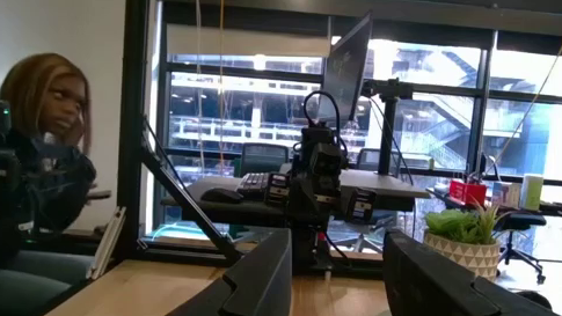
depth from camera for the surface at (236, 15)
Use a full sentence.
The distance between the camera and the surface at (236, 15) comes out to 11.3 ft.
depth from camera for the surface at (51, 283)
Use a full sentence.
The distance between the camera and the surface at (51, 283) comes out to 2.1 ft.
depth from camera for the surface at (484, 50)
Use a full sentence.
The distance between the camera and the surface at (484, 50) comes out to 10.9 ft.
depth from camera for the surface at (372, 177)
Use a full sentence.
The distance between the camera and the surface at (372, 177) comes out to 4.5 ft.
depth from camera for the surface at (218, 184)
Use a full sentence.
The distance between the camera and the surface at (218, 184) comes out to 4.2 ft.
